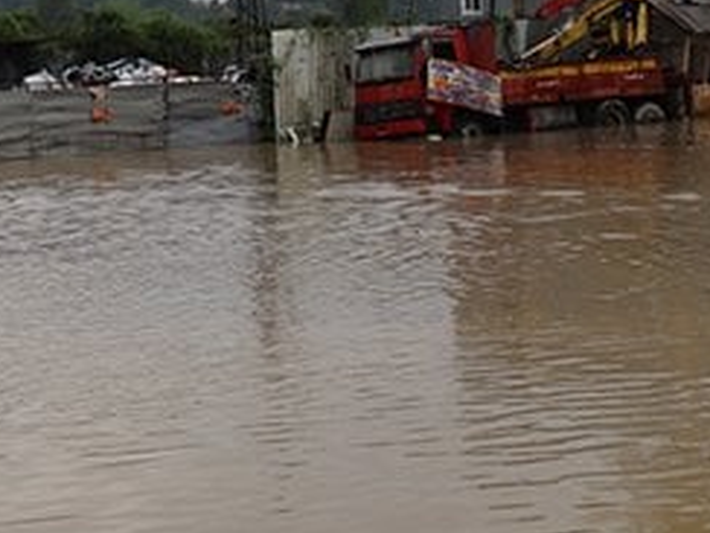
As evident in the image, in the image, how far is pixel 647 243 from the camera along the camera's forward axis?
1582 centimetres

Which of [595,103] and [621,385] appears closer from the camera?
[621,385]

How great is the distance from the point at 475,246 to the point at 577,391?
7.26 m

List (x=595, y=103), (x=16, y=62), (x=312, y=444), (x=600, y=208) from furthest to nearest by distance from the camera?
(x=16, y=62), (x=595, y=103), (x=600, y=208), (x=312, y=444)

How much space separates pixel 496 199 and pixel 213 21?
55.8m

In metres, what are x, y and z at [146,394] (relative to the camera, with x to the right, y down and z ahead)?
(-0.99, 0.62, 9.89)

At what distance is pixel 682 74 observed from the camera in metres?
38.4

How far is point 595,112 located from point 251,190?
1422 centimetres

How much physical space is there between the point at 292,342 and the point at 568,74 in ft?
89.6

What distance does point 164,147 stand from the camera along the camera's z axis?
39442 mm

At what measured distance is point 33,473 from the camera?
8170mm

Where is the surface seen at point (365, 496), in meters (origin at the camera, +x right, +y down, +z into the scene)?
(0.04, 0.84, 7.40)

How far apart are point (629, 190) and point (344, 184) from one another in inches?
206

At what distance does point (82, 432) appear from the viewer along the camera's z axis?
8968 millimetres

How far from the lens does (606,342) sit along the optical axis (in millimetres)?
10731

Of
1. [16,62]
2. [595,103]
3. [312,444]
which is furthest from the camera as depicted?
[16,62]

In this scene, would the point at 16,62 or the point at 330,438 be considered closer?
the point at 330,438

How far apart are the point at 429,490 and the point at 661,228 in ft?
32.4

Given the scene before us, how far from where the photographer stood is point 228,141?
40443 millimetres

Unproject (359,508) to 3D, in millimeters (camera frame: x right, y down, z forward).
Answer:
(17, 858, 7212)

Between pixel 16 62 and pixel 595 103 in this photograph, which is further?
pixel 16 62

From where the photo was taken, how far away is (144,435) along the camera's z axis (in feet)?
29.0

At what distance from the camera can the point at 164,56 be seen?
64255mm
